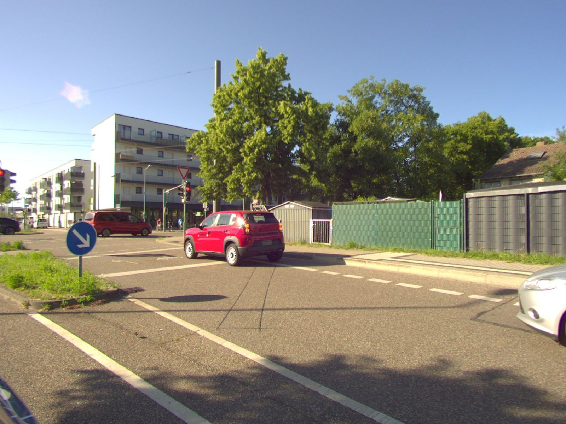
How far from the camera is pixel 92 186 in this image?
5694 centimetres

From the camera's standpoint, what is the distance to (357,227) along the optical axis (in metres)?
13.6

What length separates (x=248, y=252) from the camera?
972 centimetres

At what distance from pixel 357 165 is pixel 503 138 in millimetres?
27107

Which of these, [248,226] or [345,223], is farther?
[345,223]

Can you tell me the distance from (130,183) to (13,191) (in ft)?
93.9

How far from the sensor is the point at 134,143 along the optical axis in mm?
51268

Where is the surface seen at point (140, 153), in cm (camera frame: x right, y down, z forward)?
(-2153, -861, 5290)

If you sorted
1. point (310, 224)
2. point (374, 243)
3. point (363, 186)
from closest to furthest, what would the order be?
point (374, 243)
point (310, 224)
point (363, 186)

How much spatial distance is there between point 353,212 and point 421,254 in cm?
388

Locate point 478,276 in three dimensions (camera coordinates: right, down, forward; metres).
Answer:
(4.10, 1.32, 7.45)

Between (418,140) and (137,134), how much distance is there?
4062 cm

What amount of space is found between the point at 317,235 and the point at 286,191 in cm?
953

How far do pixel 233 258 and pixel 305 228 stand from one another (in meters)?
6.33

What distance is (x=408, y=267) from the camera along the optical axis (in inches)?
342

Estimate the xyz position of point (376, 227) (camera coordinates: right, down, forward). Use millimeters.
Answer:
(3467, 543, 13064)

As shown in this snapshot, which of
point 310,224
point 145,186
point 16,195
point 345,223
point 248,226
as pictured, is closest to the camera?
point 248,226

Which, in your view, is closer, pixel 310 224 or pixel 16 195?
pixel 310 224

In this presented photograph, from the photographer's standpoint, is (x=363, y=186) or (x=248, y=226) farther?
(x=363, y=186)

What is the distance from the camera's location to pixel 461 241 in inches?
438

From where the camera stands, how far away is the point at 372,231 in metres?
13.2

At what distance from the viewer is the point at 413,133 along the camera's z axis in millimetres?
28741

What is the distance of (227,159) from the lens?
65.8 ft
